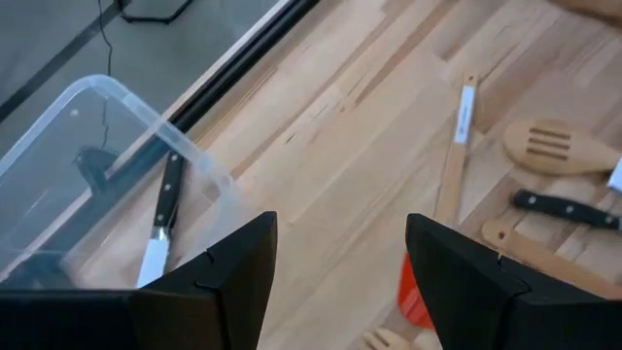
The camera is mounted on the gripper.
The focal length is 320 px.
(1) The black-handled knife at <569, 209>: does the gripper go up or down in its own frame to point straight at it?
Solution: down
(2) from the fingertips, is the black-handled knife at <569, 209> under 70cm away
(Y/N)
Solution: Y
